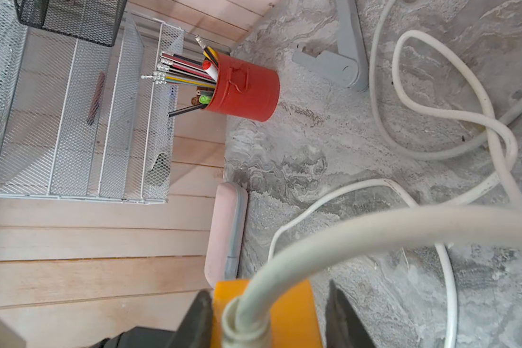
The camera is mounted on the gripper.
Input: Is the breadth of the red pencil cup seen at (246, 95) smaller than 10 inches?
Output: Yes
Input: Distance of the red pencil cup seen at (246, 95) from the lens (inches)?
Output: 20.4 inches from the camera.
